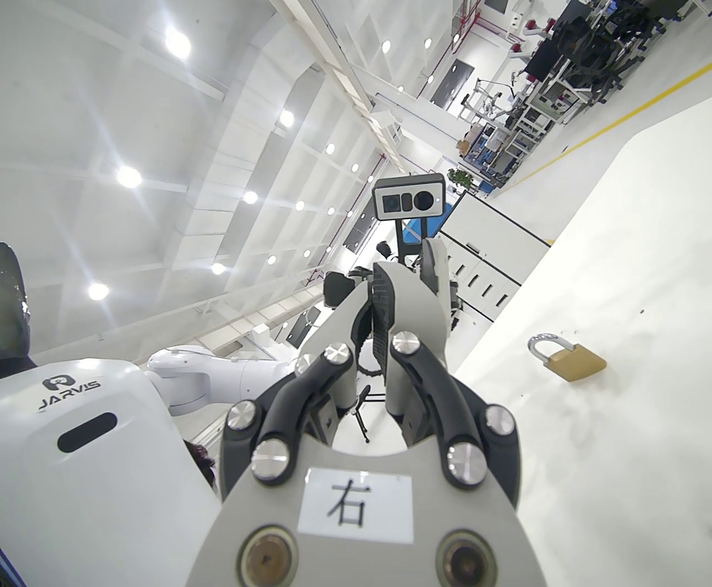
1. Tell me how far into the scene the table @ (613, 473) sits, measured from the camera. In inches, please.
Its depth is about 6.7 in.
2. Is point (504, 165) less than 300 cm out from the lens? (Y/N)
N
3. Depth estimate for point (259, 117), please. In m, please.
3.420 m, roughly.
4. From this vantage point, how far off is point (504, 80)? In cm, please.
It's about 556.0 cm away.
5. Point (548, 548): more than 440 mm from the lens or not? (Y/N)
N
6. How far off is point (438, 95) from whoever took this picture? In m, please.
Estimated at 6.220 m.
